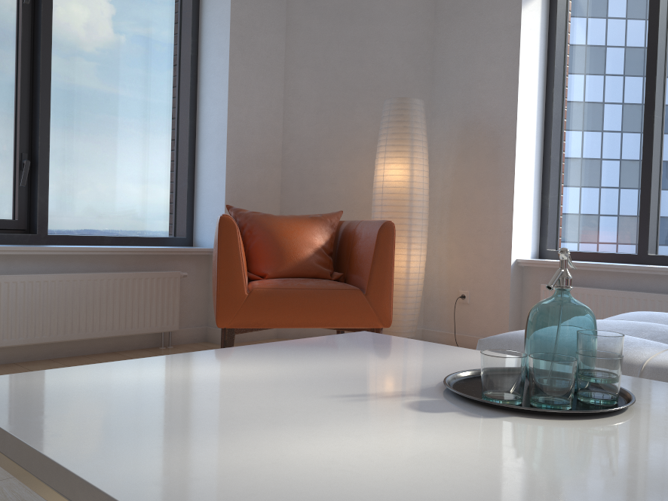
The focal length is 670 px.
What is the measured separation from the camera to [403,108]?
3.99 metres

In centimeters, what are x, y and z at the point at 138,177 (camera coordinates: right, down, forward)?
(-124, -46, 426)

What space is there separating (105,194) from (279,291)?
1554mm

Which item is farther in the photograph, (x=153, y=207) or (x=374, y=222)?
(x=153, y=207)

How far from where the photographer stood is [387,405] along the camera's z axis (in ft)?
3.56

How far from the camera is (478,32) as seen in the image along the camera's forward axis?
4222 mm

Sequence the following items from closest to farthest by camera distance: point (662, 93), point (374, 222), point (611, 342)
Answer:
1. point (611, 342)
2. point (374, 222)
3. point (662, 93)

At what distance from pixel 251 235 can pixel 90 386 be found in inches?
96.2

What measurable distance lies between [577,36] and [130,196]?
9.88 feet

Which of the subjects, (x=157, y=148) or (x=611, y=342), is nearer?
(x=611, y=342)

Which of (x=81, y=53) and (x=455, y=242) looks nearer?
(x=81, y=53)

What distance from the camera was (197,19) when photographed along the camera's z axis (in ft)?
14.4

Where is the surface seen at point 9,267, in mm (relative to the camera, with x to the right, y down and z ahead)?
(-1654, 89, 3434)

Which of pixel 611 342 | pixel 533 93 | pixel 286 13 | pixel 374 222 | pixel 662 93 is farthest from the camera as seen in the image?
pixel 286 13

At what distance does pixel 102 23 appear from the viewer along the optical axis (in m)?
4.05

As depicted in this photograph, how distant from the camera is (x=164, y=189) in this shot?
4400mm

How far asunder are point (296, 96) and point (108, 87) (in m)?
1.18

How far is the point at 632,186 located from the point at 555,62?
0.93 m

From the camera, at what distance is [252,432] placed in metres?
0.92

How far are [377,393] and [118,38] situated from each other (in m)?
3.63

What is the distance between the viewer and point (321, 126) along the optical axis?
14.7ft

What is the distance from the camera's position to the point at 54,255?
3594mm

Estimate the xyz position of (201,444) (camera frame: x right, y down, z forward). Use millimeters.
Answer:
(-170, 249, 863)
